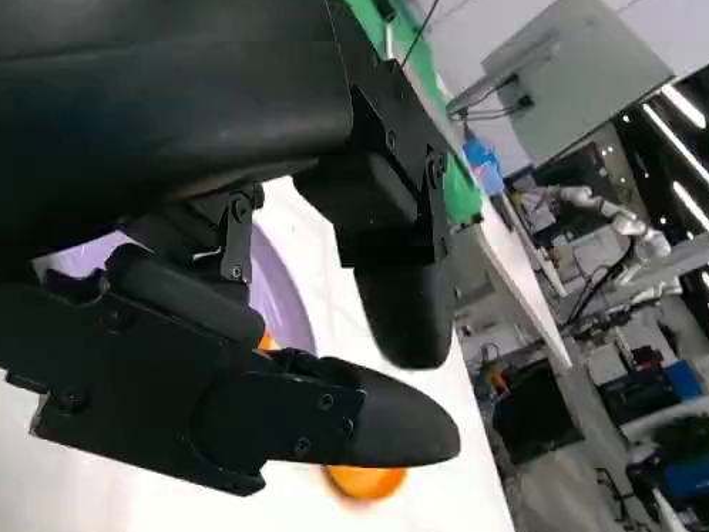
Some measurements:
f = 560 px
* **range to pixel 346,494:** 0.39m
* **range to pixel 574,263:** 3.74m
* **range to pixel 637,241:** 2.29m
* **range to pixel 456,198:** 1.04m
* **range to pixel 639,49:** 1.33m
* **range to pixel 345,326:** 0.53m
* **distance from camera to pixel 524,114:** 1.50m
